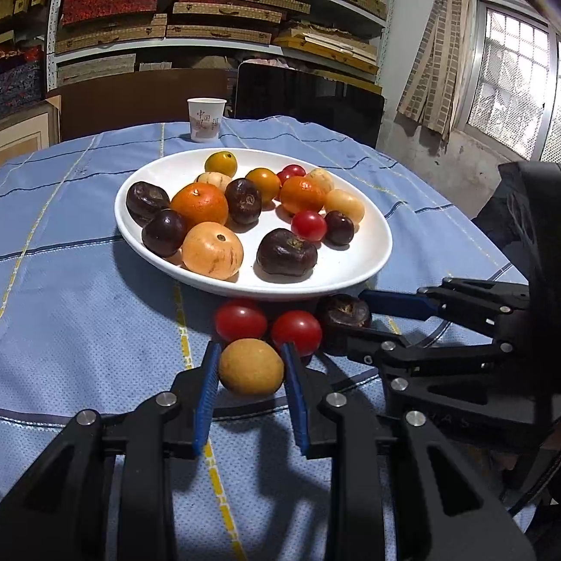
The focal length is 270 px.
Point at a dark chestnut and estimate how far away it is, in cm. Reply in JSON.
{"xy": [283, 254], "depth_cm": 18.3}
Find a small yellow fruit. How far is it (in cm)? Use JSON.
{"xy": [250, 369], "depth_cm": 10.2}
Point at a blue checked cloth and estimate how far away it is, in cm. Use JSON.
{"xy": [72, 324], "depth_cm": 15.2}
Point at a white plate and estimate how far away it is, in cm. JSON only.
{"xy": [338, 269], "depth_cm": 21.2}
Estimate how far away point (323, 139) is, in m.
0.57
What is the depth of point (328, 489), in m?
0.10
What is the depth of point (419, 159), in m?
1.28
